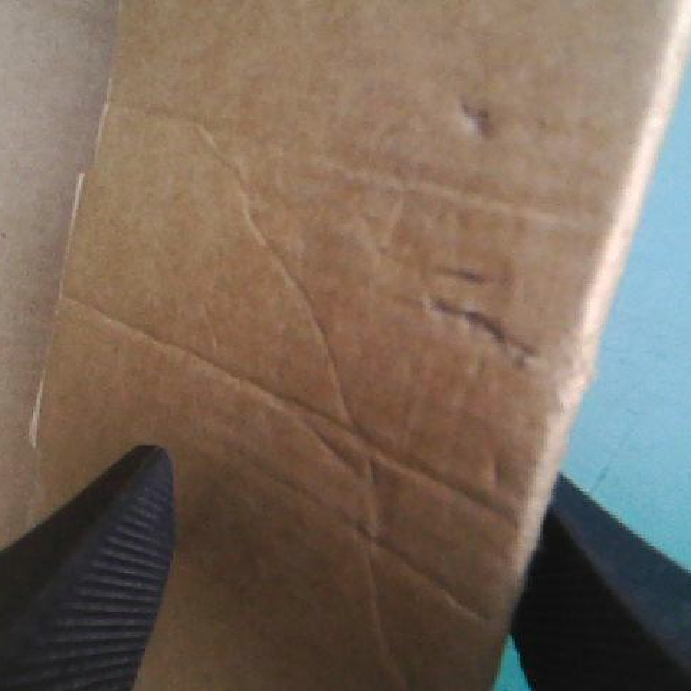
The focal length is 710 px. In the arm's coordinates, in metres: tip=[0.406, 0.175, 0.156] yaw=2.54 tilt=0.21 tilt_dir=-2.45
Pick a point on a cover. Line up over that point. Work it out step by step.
Cover: at (344, 288)
Spot straight below the gripper: (336, 498)
Offset right in the image ≈ 0.000 m
Offset up in the image ≈ 0.037 m
Image right, in the arm's axes = (cos(yaw), sin(yaw)) = (cos(2.54), sin(2.54)) = (-0.824, 0.566)
Image up, in the arm's axes = (-sin(yaw), cos(yaw)) = (-0.566, -0.824)
Move = offset right × image right + offset up × image up = 0.000 × (-0.824, 0.566) + 0.037 × (-0.566, -0.824) = (-0.021, -0.030) m
Target = tip + move = (0.406, 0.175) + (-0.021, -0.030) = (0.385, 0.145) m
Length of the move = √((-0.021)² + (-0.030)²) = 0.037 m
Lined up to begin with (within 0.02 m)? 0.037 ≥ 0.02, so no
